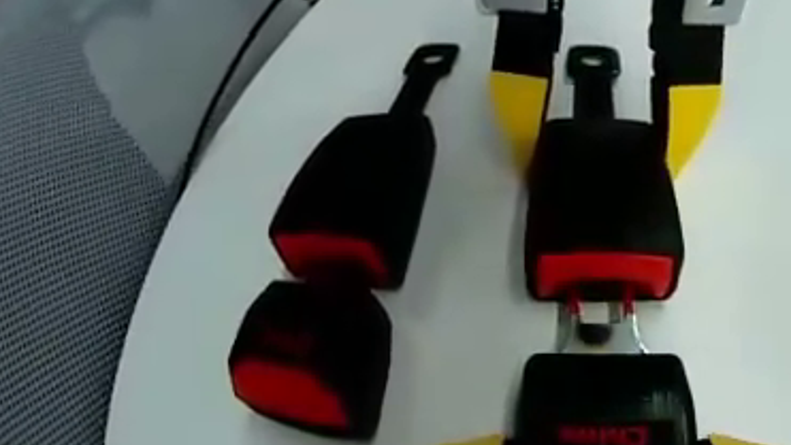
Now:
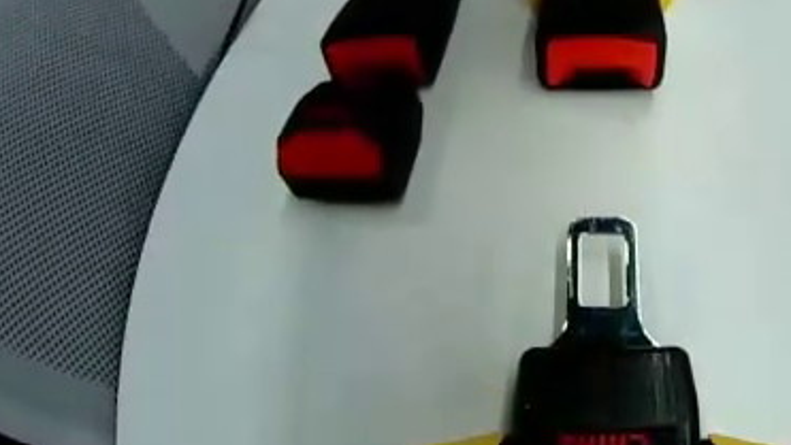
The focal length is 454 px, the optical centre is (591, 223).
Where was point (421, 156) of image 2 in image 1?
[393, 379]
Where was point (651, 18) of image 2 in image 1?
[662, 214]
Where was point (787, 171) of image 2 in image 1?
out of view
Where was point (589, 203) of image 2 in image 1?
hidden
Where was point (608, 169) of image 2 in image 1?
hidden
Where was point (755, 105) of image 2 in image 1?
[780, 300]
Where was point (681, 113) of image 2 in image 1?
[696, 323]
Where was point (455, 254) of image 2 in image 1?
out of view
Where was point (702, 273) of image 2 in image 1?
out of view
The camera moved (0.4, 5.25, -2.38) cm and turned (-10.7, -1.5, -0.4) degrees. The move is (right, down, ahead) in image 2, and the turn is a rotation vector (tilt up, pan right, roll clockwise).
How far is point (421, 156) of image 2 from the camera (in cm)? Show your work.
In image 1: (393, 379)
Lens distortion: too large to triangulate
Depth ~ 16.9 cm
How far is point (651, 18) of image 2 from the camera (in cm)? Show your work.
In image 1: (662, 214)
Lens distortion: too large to triangulate
Depth ~ 16.4 cm
